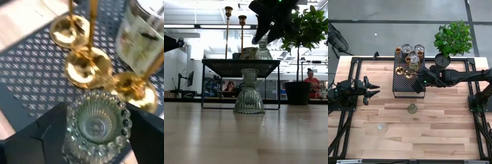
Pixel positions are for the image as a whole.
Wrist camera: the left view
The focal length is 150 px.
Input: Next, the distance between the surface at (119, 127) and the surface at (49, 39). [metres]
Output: 0.179 metres
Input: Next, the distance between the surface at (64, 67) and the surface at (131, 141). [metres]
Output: 0.137 metres
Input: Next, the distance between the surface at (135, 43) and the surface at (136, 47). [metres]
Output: 0.004 metres
